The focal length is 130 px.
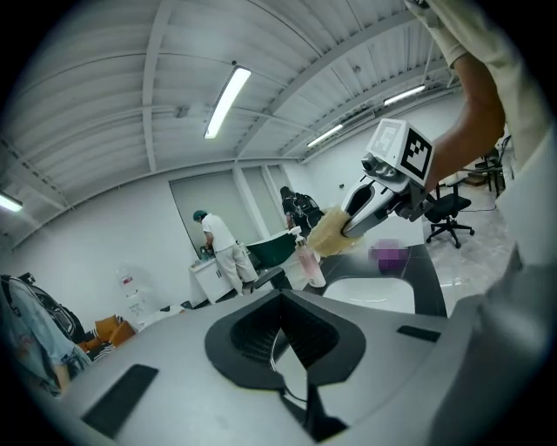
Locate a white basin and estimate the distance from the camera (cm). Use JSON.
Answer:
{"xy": [373, 294], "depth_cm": 34.1}

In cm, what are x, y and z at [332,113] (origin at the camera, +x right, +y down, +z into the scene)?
(144.1, -290.3, 273.6)

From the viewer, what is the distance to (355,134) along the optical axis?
369.0 centimetres

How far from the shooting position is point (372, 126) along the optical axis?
10.659 ft

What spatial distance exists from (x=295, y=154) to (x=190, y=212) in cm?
403.2

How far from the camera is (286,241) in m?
3.127

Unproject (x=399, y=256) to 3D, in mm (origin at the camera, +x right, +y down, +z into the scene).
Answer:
(457, 126, 387)

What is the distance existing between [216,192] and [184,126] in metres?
1.604

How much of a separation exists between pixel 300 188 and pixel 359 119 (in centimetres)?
306.1

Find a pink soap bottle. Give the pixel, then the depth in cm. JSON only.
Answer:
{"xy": [311, 265], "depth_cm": 48.1}

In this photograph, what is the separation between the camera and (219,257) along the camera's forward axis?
2.010m

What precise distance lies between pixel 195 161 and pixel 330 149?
450.1 centimetres

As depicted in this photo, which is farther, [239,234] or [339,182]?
[339,182]

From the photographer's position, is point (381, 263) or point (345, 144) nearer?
point (381, 263)

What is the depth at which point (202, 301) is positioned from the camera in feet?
7.148

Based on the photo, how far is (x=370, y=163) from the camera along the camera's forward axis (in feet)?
0.564

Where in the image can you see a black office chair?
(448, 214)

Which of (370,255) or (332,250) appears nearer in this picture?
(332,250)

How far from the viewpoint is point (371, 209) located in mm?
176

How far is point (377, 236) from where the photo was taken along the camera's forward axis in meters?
1.335
